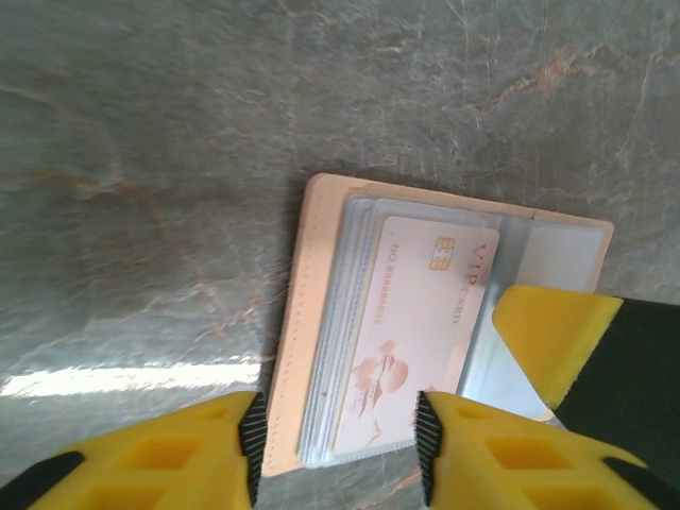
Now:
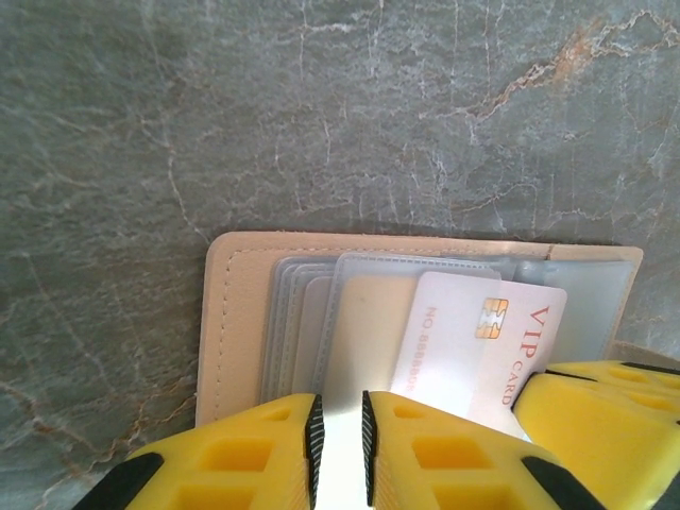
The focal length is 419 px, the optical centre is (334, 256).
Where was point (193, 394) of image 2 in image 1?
[288, 287]
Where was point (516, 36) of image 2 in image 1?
[508, 58]
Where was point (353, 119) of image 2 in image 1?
[399, 107]
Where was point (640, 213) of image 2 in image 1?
[611, 196]
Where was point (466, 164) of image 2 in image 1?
[474, 144]
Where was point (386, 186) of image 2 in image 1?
[418, 154]
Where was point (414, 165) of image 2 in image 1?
[438, 142]
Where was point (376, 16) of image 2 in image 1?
[416, 43]
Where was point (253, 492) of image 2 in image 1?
on the gripper
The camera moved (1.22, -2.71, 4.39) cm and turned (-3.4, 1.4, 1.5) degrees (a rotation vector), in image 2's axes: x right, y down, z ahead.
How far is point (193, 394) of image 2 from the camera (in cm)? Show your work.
Match in image 1: (288, 287)
Lens distortion: small
Corrected for the turn = (288, 287) rotated by (3.4, -1.4, -1.5) degrees = (278, 263)
Disparity in y = 263 - 394 = -131 px
Pixels from centre = 263 - 256 = 7 px
Depth = (focal length * move down - pixels from centre * move ahead) / disparity = (419 * (-2.71) - 7 * 4.39) / (-131) = (-1135.49 - 30.73) / (-131) = -1166.22 / (-131) = 8.9 cm
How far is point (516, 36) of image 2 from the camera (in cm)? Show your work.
Match in image 1: (508, 58)
Lens distortion: small
Corrected for the turn = (508, 58) rotated by (3.4, -1.4, -1.5) degrees = (496, 24)
Disparity in x = 496 - 516 = -20 px
Pixels from centre = 496 - 334 = 162 px
Depth = (focal length * move right - pixels from centre * move ahead) / disparity = (419 * 1.22 - 162 * 4.39) / (-20) = (511.18 - 711.18) / (-20) = -200 / (-20) = 10.0 cm
